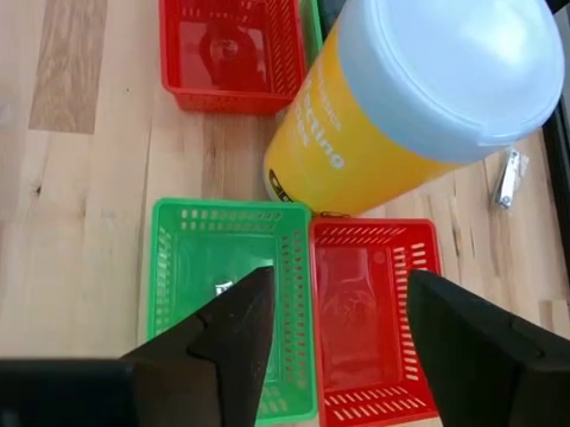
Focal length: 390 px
How far from the tips of my gripper is the green basket at x=217, y=237 in cm? Number only.
23.0

Could you estimate how far the red basket at x=234, y=63 is from the fingertips of the gripper in cm? Number only.
31.1

